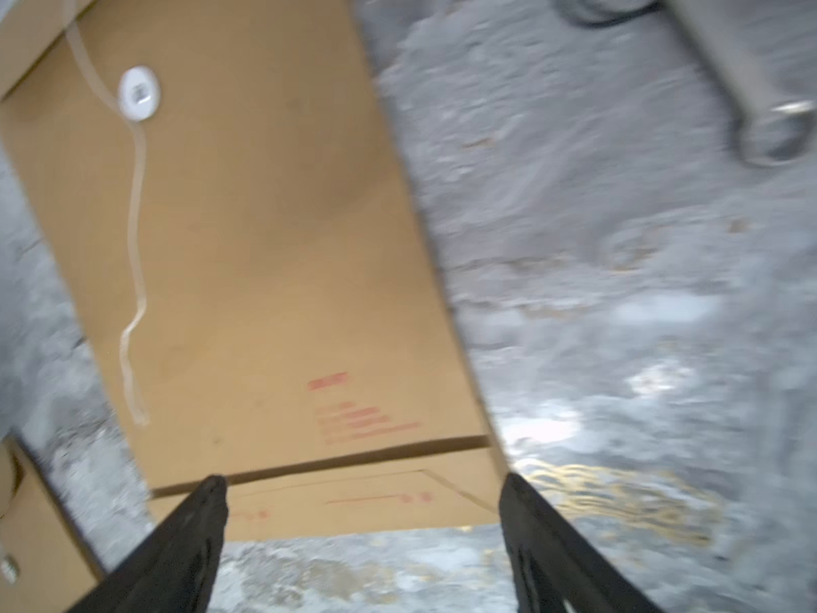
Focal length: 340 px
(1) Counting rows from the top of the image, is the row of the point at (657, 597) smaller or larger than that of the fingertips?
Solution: Larger.
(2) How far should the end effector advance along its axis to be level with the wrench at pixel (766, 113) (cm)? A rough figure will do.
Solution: 7 cm.
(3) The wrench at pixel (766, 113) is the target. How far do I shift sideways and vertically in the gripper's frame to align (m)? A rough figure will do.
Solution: 0.13 m right, then 0.09 m up.
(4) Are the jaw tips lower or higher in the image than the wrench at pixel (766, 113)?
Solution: Lower.
